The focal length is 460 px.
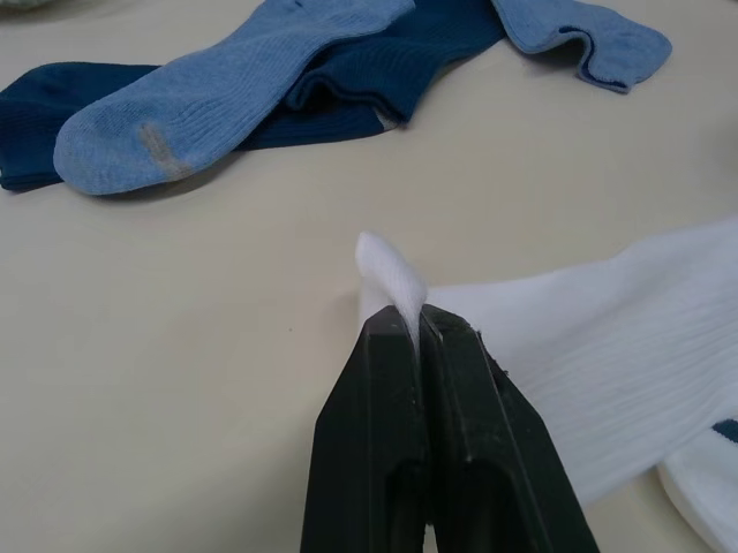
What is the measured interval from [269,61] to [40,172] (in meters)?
0.109

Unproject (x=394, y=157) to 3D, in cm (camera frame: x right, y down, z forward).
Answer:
(1.2, -5.2, 20.4)

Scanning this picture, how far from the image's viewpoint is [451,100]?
0.235 m

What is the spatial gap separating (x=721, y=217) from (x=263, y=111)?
19.4 cm

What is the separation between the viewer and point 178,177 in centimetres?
17.7

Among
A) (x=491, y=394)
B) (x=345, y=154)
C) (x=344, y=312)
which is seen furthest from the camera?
(x=345, y=154)

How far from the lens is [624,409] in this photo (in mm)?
111

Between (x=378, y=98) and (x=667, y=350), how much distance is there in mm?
154

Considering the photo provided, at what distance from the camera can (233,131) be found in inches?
7.53

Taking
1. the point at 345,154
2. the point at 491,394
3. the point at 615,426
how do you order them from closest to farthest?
1. the point at 491,394
2. the point at 615,426
3. the point at 345,154

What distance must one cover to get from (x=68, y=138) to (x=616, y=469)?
0.211m

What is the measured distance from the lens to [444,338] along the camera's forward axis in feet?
0.247

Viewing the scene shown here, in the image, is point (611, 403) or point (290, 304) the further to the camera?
point (290, 304)

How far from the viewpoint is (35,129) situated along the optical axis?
0.189 metres

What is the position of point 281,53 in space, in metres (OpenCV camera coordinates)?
(-0.042, -0.107, 0.218)

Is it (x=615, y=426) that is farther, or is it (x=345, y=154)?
(x=345, y=154)

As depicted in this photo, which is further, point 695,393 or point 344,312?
point 344,312

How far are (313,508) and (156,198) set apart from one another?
0.159 m

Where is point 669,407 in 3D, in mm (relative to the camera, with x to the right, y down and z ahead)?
(75, 33, 113)

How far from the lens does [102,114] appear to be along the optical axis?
182 mm

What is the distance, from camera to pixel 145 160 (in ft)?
0.579

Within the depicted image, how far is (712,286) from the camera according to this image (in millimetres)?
134

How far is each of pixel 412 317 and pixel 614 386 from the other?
61 millimetres
